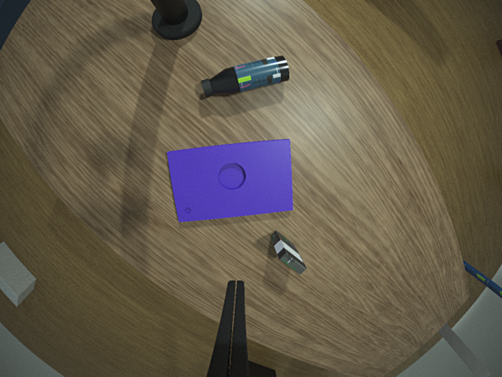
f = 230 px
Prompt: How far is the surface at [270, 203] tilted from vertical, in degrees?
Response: About 90 deg.

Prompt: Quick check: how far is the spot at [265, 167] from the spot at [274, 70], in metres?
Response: About 0.162 m.

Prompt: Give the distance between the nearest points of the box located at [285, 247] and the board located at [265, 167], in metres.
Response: About 0.044 m.

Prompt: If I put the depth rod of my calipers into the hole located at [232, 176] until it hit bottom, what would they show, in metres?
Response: About 0.009 m.

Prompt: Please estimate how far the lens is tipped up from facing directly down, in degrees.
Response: About 16 deg.

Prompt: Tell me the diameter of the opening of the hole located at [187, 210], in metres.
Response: About 0.011 m.

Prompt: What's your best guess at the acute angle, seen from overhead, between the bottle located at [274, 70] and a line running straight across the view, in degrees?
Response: About 16 deg.

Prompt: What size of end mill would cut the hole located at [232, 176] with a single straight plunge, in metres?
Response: About 0.047 m.

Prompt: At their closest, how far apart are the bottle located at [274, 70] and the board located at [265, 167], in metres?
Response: About 0.081 m.

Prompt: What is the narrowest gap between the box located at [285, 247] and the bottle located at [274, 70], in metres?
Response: About 0.260 m.

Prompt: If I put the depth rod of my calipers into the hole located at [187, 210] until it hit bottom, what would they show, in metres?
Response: About 0.004 m.

